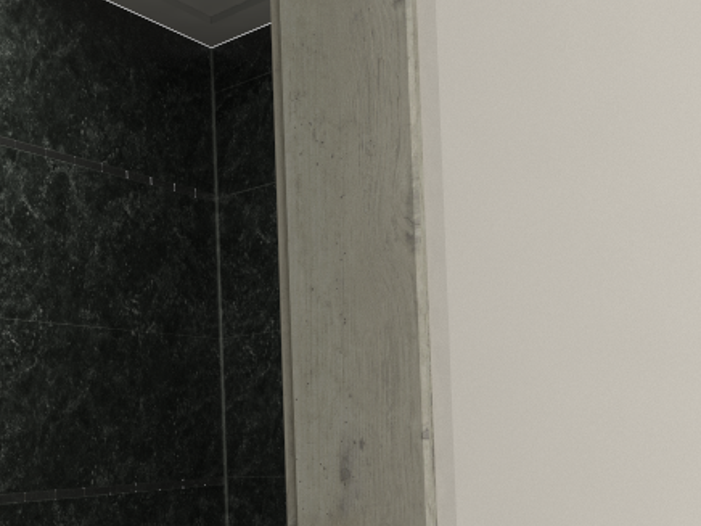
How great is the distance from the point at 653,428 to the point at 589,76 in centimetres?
39

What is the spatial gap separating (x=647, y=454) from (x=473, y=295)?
0.26m

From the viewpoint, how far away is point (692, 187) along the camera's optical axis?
1449 millimetres

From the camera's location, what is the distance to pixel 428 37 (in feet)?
5.27

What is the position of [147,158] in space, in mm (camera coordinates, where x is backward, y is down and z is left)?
(-5382, -379, 734)

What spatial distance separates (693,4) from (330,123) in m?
0.44

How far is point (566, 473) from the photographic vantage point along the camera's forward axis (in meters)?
1.48

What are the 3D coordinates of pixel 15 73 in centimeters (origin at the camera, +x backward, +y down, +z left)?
(-477, -60, 106)

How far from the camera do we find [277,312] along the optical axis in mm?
5412

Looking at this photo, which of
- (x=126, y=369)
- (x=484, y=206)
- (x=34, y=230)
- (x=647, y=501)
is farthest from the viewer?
(x=126, y=369)

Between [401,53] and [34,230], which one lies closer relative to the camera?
[401,53]

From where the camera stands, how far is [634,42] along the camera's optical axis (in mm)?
1494

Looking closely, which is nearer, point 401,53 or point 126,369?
point 401,53

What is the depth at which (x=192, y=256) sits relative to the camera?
5.59 metres

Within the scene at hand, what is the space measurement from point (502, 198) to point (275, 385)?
12.9ft

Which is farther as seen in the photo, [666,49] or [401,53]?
[401,53]

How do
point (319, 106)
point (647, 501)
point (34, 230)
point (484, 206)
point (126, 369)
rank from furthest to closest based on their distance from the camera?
point (126, 369), point (34, 230), point (319, 106), point (484, 206), point (647, 501)

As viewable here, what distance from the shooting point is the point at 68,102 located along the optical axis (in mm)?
4998

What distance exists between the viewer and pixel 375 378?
1.59 meters

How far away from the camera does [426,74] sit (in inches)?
63.1

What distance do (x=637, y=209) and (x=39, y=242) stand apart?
11.7 ft

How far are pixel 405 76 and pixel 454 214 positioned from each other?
166mm

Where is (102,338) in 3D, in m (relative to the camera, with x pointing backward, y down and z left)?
(-5.03, 0.27, 0.85)
